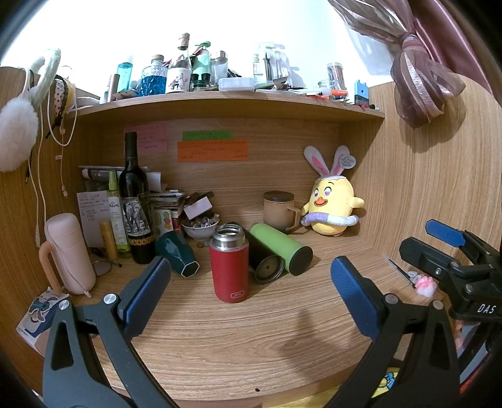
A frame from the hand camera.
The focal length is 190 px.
Prompt: Shove the green cup at column 297, row 255 away from the wine bottle at column 133, row 185: does it go left or right in this picture? Return JSON.
Response: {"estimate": "right"}

Prompt: Loading items starting from the right side of the image, is the wine bottle at column 133, row 185 loaded before or after the red cup at column 229, row 249? Return JSON.
Response: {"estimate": "after"}

